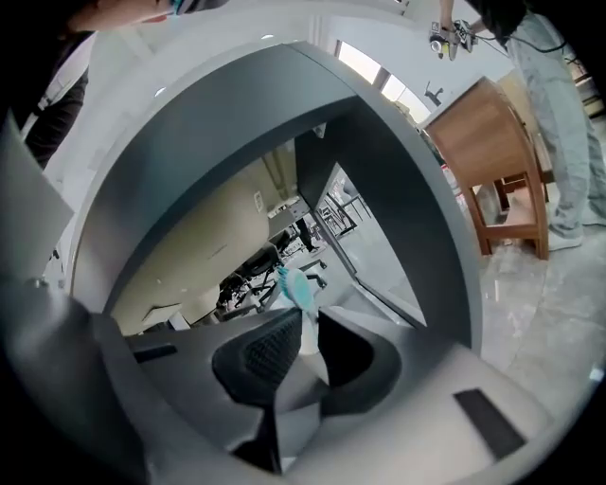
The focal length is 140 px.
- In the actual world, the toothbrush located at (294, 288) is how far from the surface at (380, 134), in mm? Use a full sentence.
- Measured in 3D, the distance from the toothbrush located at (294, 288) to the surface at (380, 134) is 106 millimeters.
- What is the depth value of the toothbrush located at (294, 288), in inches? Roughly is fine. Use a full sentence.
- The z-distance from the camera to the toothbrush located at (294, 288) is 4 inches.
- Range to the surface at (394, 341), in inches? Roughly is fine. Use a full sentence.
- Along the camera's viewing axis, the surface at (394, 341) is 2 inches out.
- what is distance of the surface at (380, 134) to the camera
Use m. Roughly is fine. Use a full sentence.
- The camera is separated from the surface at (380, 134) by 0.06 meters.
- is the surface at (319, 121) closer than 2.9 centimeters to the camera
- Nope.
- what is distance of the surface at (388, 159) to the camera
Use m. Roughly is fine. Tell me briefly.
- The surface at (388, 159) is at a depth of 0.07 meters.
